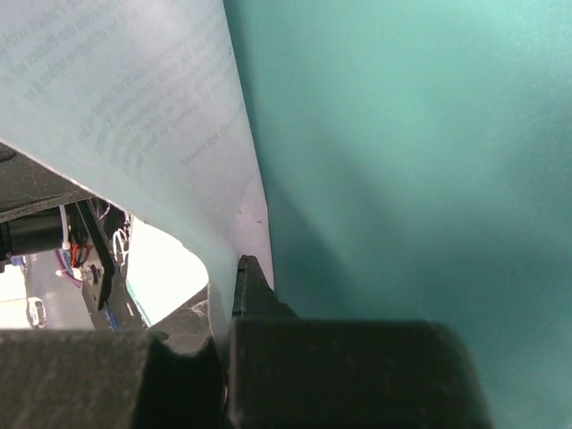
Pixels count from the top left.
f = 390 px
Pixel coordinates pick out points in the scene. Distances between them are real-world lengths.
1. What distance is there between point 74,122 and point 26,30? Round it.
2 cm
2. Tell me how far into the scene point 26,30 sits, measured from the camera.
a. 8 cm
b. 4 cm
a
3. quick check: point 412,265 or point 38,116 closer to cam?
a. point 38,116
b. point 412,265
a
4. What is the depth value of point 197,47?
a. 23 cm
b. 13 cm
b
